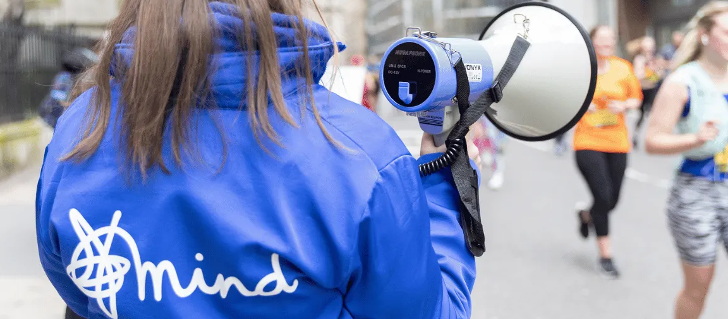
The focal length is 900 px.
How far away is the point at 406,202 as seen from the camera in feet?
4.30

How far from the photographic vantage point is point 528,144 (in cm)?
1708

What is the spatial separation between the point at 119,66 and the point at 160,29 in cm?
10

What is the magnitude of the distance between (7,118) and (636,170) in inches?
331

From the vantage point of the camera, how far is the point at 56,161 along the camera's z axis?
54.1 inches

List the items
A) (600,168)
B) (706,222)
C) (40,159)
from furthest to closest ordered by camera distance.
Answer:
(40,159) > (600,168) > (706,222)

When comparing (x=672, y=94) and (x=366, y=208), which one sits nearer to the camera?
(x=366, y=208)

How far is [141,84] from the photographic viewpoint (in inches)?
50.6

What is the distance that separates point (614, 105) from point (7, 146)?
771cm

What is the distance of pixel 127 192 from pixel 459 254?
57 centimetres

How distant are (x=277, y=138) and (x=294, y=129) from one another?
0.11 ft

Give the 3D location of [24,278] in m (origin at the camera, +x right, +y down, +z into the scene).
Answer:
(-2.24, 0.78, 5.82)

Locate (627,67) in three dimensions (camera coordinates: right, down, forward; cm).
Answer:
(200, -70, 692)

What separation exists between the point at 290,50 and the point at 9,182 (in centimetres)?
1040

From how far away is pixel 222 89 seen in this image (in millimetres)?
1275

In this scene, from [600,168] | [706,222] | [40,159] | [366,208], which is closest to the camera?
[366,208]

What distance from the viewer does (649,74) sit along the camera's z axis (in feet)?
50.4

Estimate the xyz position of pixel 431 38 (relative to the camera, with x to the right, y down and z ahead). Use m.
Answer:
(0.11, -0.20, 1.51)

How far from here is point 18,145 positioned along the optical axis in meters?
11.4

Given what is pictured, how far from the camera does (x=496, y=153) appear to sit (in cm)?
1153

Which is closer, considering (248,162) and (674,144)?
(248,162)

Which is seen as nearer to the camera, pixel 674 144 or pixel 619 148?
pixel 674 144

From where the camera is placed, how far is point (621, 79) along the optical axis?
6.69m
